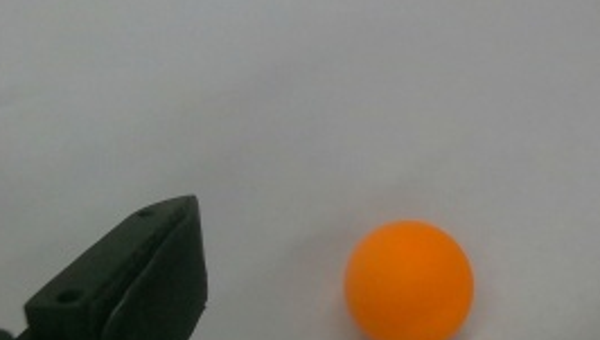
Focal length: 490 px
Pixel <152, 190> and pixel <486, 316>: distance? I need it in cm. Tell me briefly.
Pixel <152, 190> and pixel <486, 316> sit about 13.0 cm from each other.
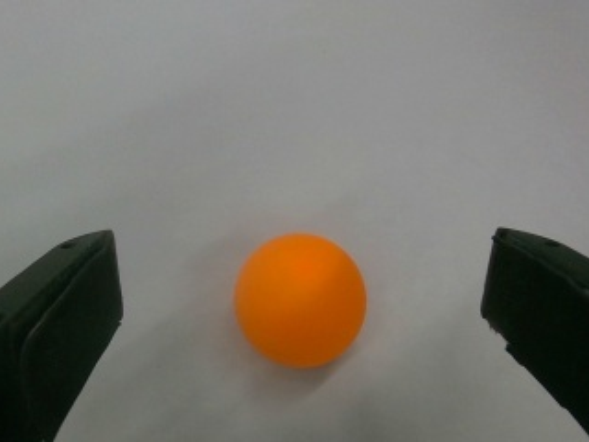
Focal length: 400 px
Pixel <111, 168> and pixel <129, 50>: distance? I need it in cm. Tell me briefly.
Pixel <111, 168> and pixel <129, 50> sit about 6.7 cm from each other.
